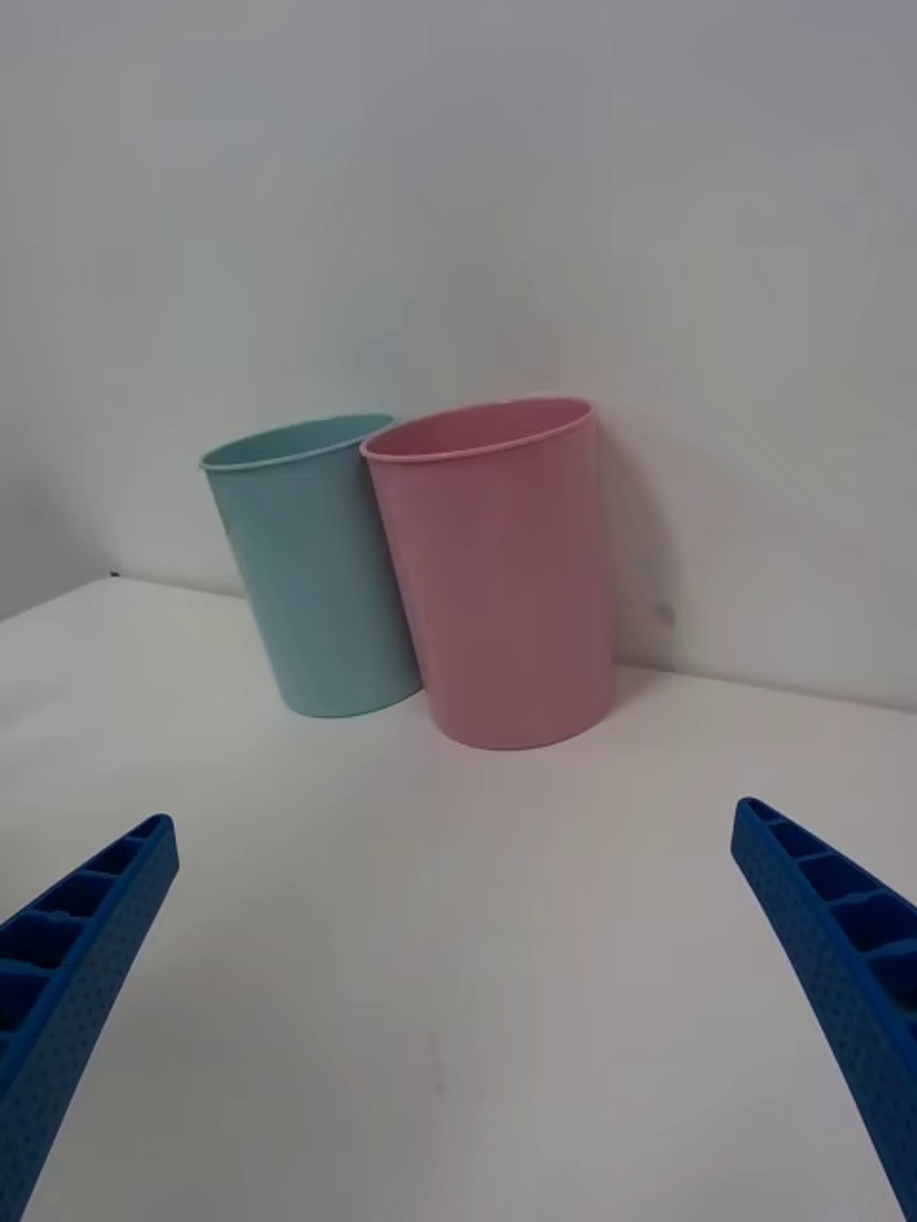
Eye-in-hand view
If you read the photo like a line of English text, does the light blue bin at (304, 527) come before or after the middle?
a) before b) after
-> a) before
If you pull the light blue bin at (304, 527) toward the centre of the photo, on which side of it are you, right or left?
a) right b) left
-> a) right
